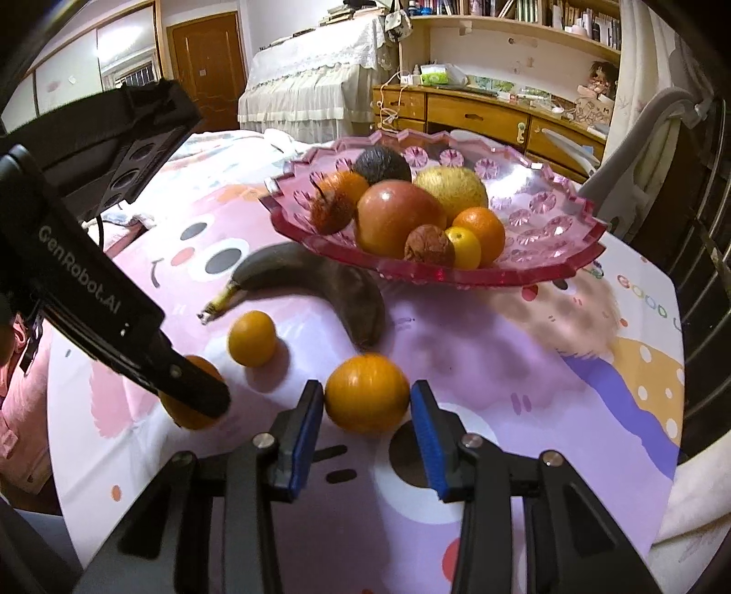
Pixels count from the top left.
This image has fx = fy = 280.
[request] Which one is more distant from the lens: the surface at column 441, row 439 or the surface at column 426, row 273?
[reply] surface at column 426, row 273
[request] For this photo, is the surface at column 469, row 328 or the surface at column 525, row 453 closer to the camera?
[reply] surface at column 525, row 453
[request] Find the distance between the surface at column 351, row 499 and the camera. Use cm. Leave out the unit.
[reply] 11.6
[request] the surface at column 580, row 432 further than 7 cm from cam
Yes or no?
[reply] yes
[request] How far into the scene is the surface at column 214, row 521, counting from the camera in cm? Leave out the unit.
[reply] 10.4
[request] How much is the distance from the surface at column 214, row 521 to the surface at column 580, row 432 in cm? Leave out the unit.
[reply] 21.8
